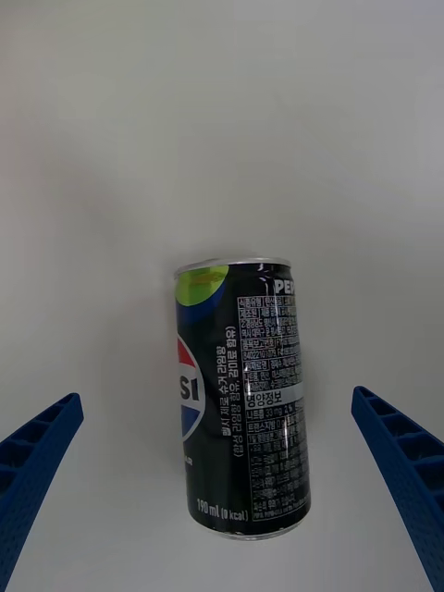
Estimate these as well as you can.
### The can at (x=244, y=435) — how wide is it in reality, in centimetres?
5 cm.

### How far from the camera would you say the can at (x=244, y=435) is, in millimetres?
133 mm.

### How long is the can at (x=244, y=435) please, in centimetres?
10 cm.

